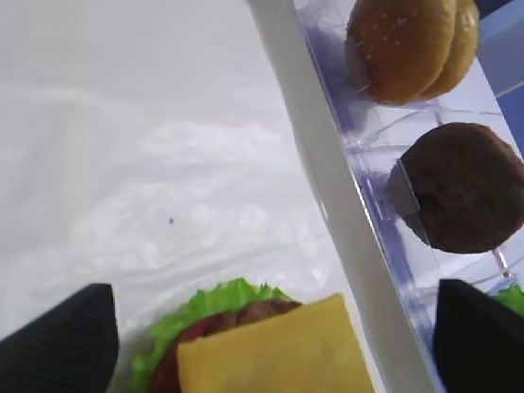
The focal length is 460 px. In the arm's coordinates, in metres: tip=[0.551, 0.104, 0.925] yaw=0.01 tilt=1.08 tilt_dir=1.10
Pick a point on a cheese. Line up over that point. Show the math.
Cheese: pixel (282, 389)
Where the gripper would land: (178, 348)
Offset right in the image ≈ 0.044 m
Offset up in the image ≈ -0.008 m
Image right, in the arm's axes = (cos(yaw), sin(yaw)) = (cos(0.01), sin(0.01)) = (1.000, 0.010)
Image up, in the arm's axes = (-sin(yaw), cos(yaw)) = (-0.010, 1.000)
Move = offset right * image right + offset up * image up = 0.044 * (1.000, 0.010) + (-0.008) * (-0.010, 1.000) = (0.044, -0.008) m
Target = tip + move = (0.551, 0.104) + (0.044, -0.008) = (0.595, 0.096) m
Length of the move = sqrt(0.044^2 + (-0.008)^2) = 0.045 m
Lined up already (within 0.02 m)? 0.045 >= 0.02, so no
